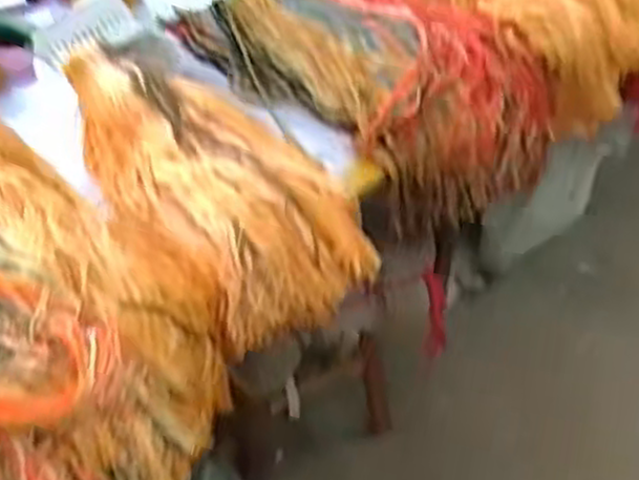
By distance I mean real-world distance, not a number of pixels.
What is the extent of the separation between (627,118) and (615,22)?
39.9 cm

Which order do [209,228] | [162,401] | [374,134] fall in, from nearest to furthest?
1. [162,401]
2. [209,228]
3. [374,134]

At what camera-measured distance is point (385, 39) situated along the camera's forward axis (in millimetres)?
1286

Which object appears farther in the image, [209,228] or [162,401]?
[209,228]

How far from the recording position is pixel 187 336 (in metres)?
0.907

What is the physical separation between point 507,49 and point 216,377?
643mm

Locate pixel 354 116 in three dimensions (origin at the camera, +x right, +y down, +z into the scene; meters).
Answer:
(0.049, -0.174, 1.233)

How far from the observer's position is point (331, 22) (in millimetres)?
1329

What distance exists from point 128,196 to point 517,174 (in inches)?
22.38

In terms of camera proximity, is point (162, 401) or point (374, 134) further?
point (374, 134)

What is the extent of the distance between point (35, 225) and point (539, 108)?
29.68 inches

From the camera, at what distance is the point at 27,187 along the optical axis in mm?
916

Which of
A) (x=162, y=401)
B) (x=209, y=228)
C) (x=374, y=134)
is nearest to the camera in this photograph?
(x=162, y=401)

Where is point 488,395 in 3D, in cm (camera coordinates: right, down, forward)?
(33.3, 31.1, 160.0)

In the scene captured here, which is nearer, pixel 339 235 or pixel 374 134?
pixel 339 235

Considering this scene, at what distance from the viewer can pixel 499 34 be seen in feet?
4.228

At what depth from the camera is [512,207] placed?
1.893 metres

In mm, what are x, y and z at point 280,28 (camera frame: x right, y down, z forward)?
(-60, -313, 1305)

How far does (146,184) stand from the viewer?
1.069 metres

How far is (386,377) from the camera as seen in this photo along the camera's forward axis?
1.559 m

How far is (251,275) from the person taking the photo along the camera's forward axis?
0.954m

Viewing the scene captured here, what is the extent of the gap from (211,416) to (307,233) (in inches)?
9.71
